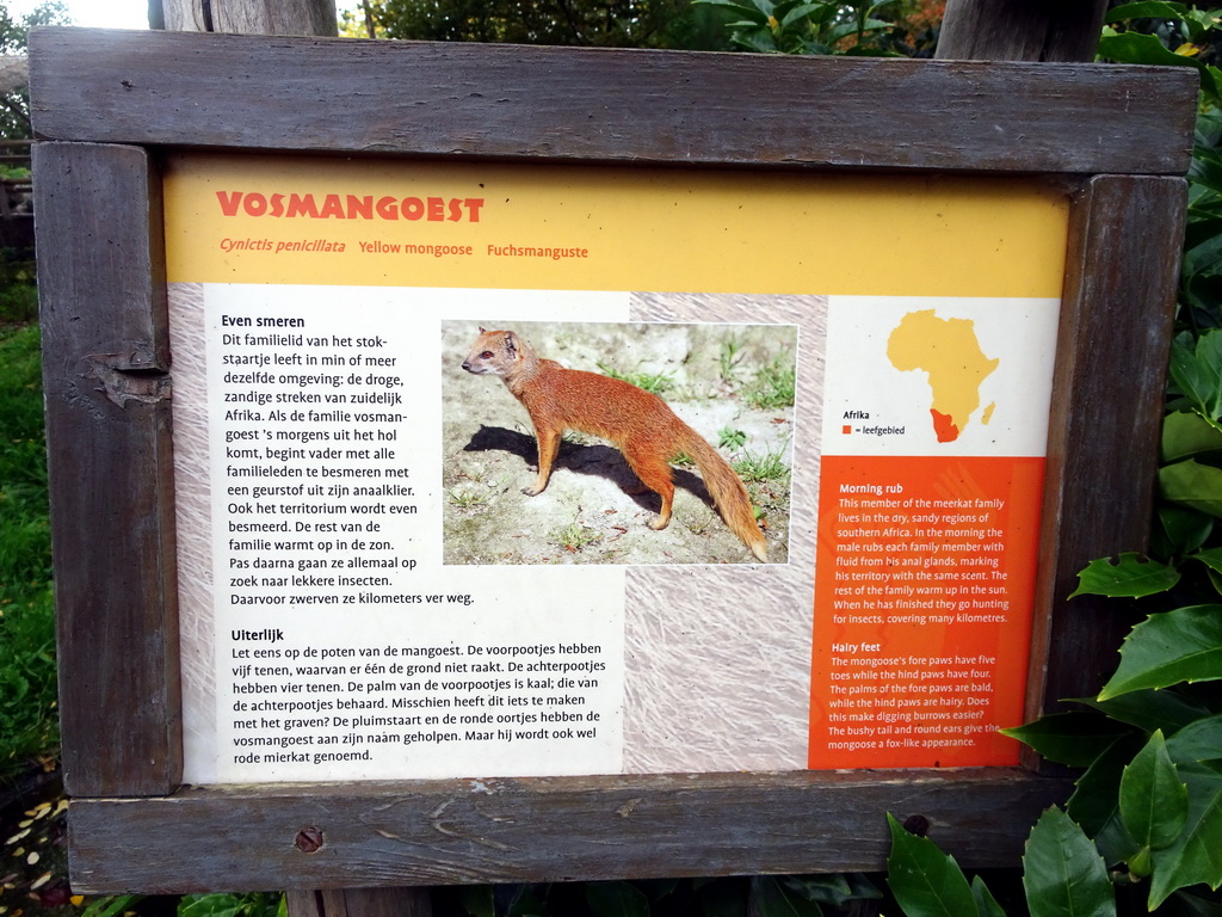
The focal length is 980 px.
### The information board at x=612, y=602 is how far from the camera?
67.9 centimetres

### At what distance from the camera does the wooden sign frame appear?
63.5 centimetres

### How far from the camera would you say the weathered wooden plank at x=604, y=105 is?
63.6 centimetres

